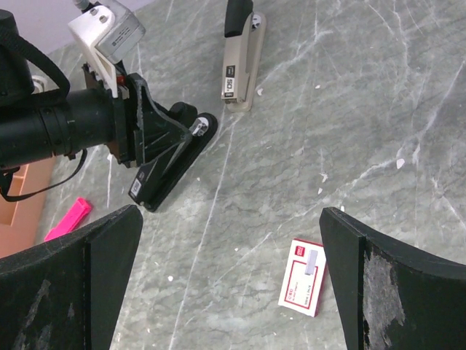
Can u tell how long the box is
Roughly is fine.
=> around 7 cm
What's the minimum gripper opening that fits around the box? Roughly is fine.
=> around 4 cm
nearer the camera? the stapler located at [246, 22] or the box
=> the box
